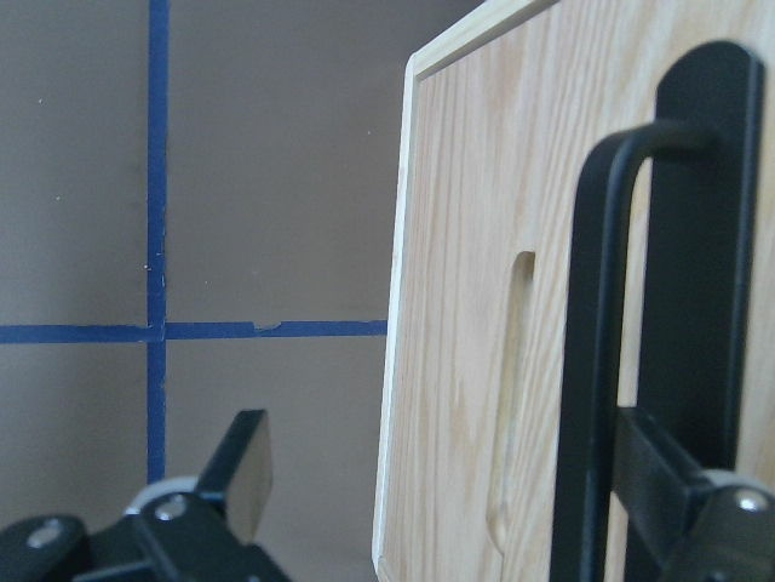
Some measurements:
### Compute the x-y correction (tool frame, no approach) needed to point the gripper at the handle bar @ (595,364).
3.5 cm to the right and 2.7 cm up

